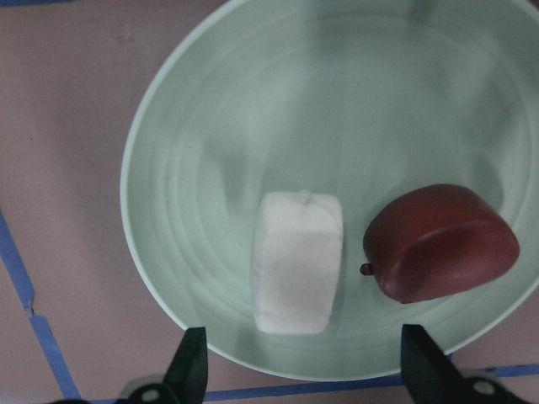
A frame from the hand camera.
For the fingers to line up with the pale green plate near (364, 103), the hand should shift 27 millimetres to the right.
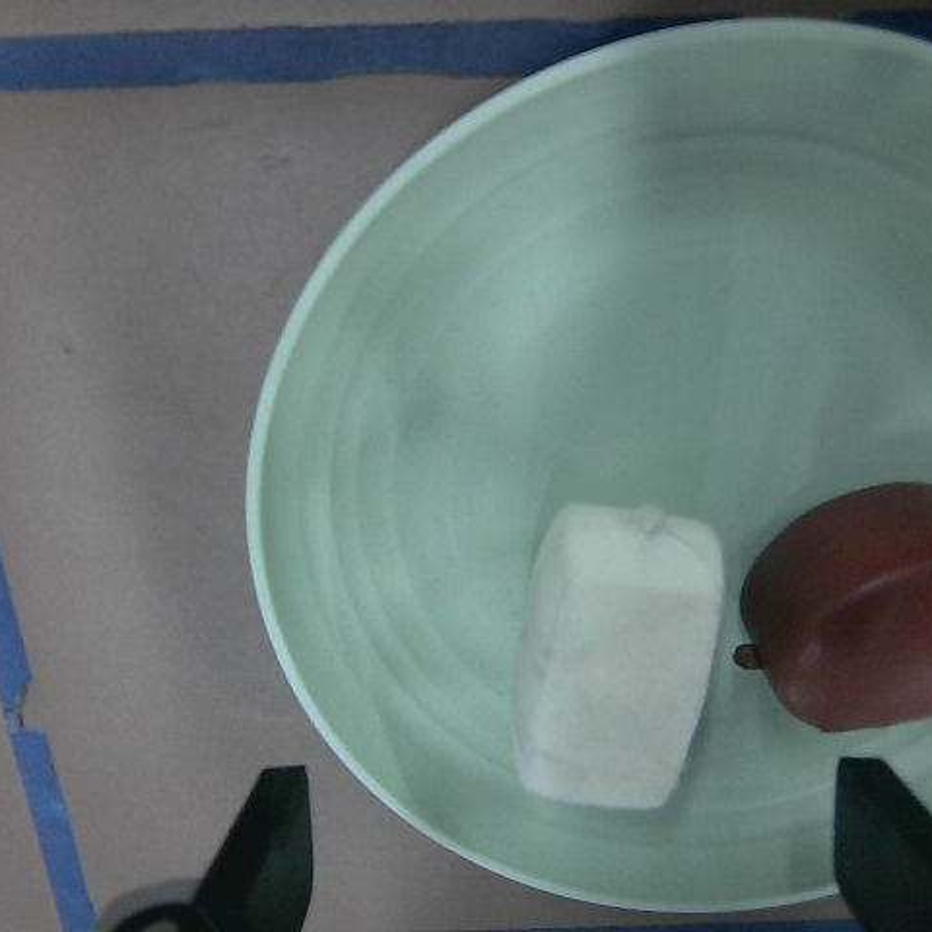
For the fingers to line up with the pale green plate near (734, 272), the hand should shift 37 millimetres to the right.
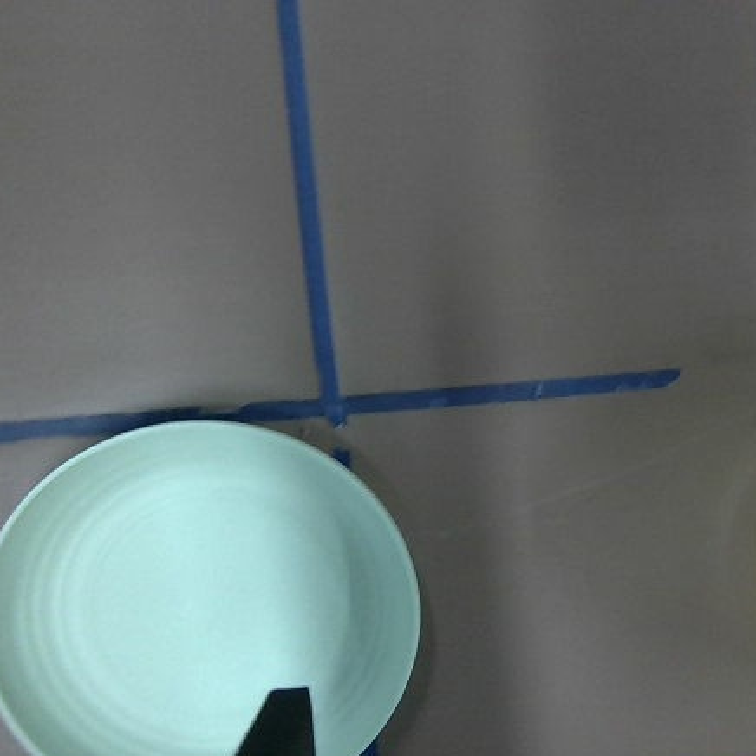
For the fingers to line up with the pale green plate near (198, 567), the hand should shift 161 millimetres to the left.
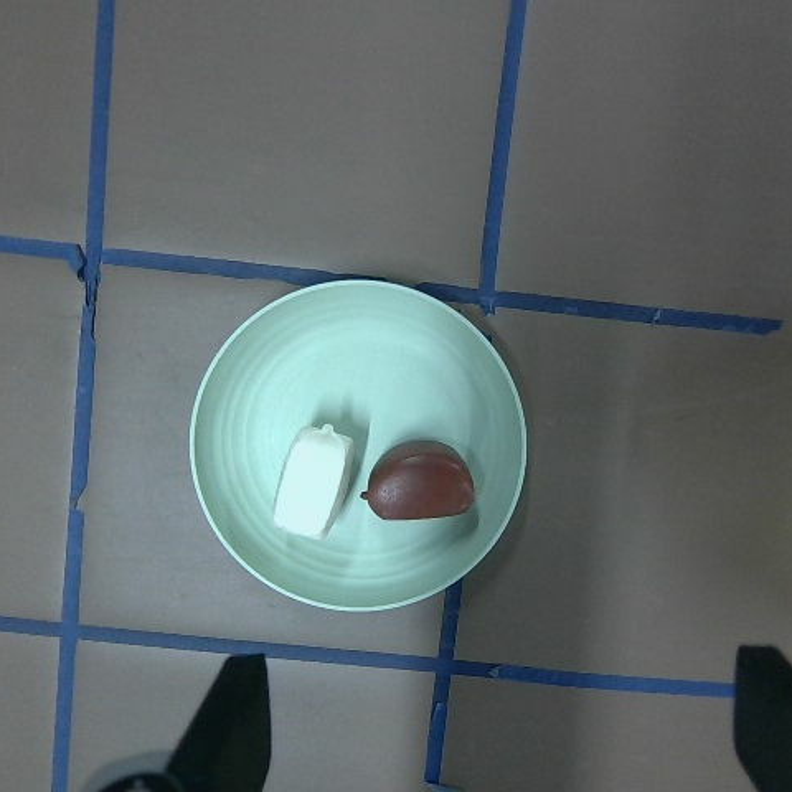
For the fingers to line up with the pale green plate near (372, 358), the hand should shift 55 millimetres to the left.
